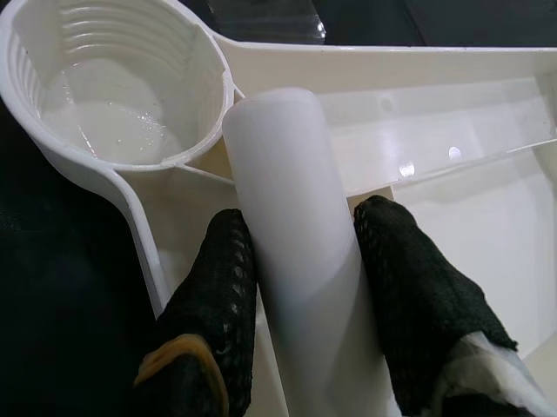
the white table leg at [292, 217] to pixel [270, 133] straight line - 21 mm
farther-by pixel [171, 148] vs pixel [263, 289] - 58 mm
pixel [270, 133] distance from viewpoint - 84 mm
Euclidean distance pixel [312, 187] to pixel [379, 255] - 22 mm
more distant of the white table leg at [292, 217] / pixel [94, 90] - pixel [94, 90]
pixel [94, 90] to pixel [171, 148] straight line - 39 mm
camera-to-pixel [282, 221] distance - 83 mm
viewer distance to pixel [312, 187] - 83 mm
